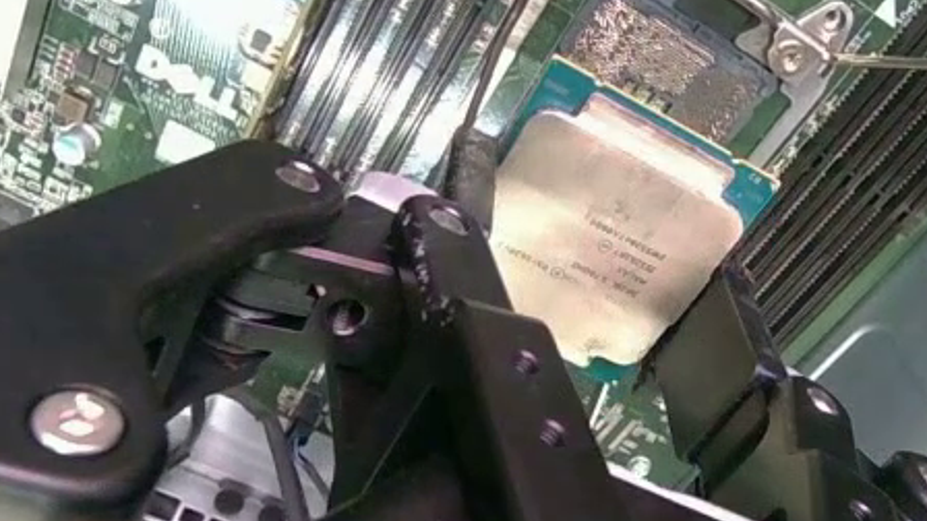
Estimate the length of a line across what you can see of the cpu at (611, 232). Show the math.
True size ≈ 4.3 cm
Endpoints: (499, 161), (700, 288)
Apparent size = √((700 - 499)² + (288 - 161)²) = 238 px
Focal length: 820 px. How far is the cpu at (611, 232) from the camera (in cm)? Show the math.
Depth = focal length × true size / apparent size = 820 × 4.3 / 238 = 14.8 cm
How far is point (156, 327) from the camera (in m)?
0.08
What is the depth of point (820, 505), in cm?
9.1
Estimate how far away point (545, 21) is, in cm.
19.8
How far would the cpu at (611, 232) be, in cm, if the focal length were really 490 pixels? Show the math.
Depth = focal length × true size / apparent size = 490 × 4.3 / 238 = 8.9 cm
